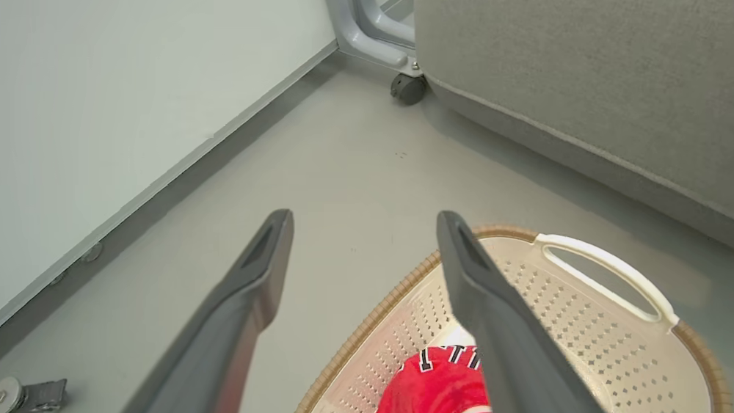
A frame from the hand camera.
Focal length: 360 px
In terms of distance to the camera, between the point at (666, 75) and the point at (243, 320) the larger belongs to the point at (666, 75).
Between the point at (665, 379) and the point at (65, 353), the one more in the foreground is the point at (665, 379).
Of the point at (255, 61) and the point at (630, 67), nearest the camera position is the point at (630, 67).
Measured in 3D, the distance from the point at (65, 353) to the point at (255, 61) is fifty-three centimetres.
The point at (351, 1) appears at a camera distance of sixty-six centimetres.
